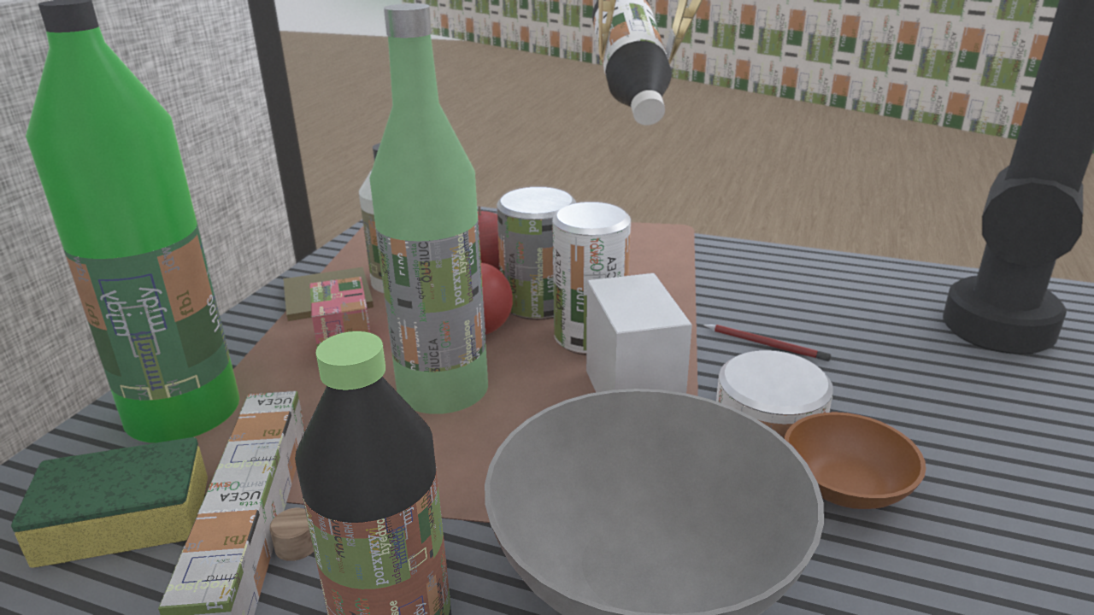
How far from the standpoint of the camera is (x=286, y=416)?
22.32 inches

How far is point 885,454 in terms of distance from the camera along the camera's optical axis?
22.25 inches

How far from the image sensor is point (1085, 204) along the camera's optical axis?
259.8 cm

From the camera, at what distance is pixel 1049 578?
0.481 metres

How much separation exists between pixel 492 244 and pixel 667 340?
0.270 metres

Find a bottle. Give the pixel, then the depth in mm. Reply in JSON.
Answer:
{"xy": [371, 489], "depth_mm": 367}

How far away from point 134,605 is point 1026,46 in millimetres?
3540

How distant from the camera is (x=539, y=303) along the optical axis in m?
0.753

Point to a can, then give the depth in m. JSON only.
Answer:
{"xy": [774, 388], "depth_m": 0.600}

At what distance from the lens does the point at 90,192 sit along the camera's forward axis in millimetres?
512

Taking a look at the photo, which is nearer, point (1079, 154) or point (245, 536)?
point (245, 536)

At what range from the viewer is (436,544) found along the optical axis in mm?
413

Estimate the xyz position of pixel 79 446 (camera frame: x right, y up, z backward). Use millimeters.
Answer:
(-356, -106, -609)

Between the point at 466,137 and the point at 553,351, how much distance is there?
9.092 feet

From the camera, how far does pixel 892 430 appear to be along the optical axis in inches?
22.18

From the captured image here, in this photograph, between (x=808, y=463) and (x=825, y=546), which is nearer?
(x=825, y=546)

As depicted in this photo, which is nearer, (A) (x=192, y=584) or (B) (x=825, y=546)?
(A) (x=192, y=584)

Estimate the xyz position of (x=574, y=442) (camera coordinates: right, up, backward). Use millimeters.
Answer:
(19, -90, -535)

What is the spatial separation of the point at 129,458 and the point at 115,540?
0.056m
